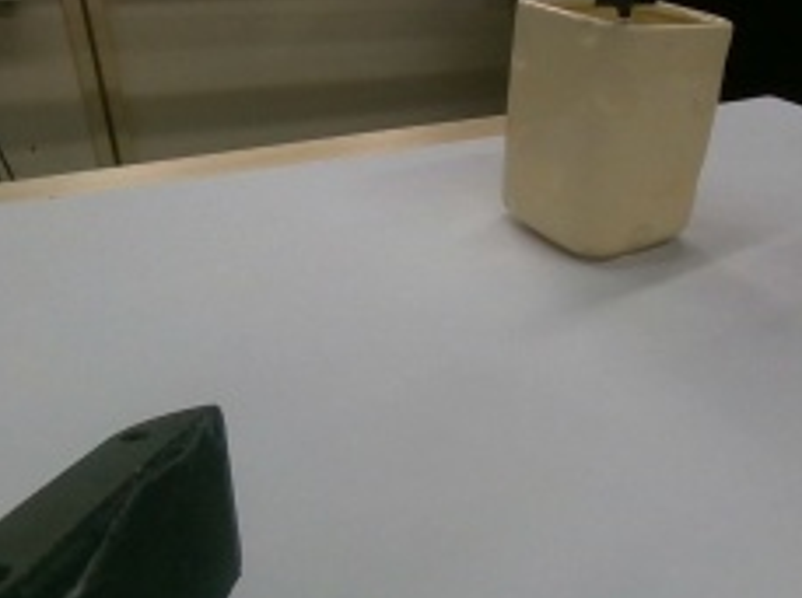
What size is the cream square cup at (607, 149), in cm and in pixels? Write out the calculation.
Real span ≈ 10.5 cm
Edges: (594, 257), (624, 21)
Apparent span = sqrt((624 - 594)^2 + (257 - 21)^2) = 238 px
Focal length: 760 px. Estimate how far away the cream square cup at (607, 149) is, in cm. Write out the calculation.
Distance = focal length * real span / apparent span = 760 * 10.5 / 238 = 33.5 cm
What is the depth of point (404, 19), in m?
1.623
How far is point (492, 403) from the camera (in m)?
0.272
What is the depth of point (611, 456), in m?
0.253
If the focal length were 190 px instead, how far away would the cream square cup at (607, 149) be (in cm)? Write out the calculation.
Distance = focal length * real span / apparent span = 190 * 10.5 / 238 = 8.4 cm
